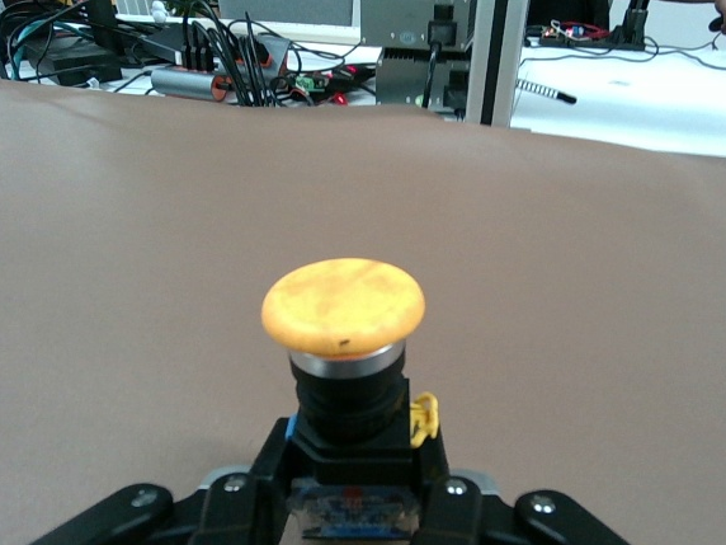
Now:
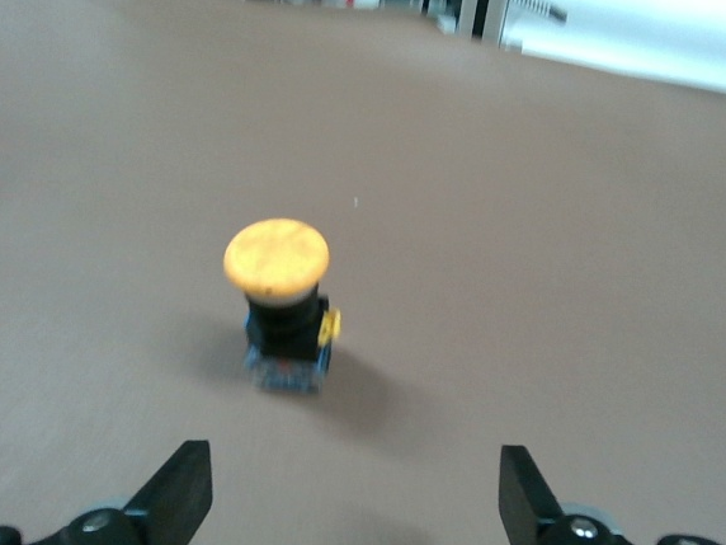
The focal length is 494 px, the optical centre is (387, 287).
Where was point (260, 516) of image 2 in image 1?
out of view
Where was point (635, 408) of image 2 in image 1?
out of view
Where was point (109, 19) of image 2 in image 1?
[97, 132]
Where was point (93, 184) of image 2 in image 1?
[62, 293]
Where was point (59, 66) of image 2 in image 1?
[36, 175]
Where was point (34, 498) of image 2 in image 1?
out of view
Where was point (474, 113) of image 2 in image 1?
[502, 190]
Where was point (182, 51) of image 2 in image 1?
[174, 154]
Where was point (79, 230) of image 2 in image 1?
[38, 350]
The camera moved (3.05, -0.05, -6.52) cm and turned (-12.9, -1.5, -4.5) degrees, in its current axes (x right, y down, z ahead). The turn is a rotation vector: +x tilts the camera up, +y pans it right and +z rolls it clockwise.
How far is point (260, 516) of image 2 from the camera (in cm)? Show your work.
In image 1: out of view, so can't triangulate
Depth ≈ 18.7 cm
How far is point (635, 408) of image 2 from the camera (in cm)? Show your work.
In image 1: out of view, so can't triangulate
Depth ≈ 22.5 cm
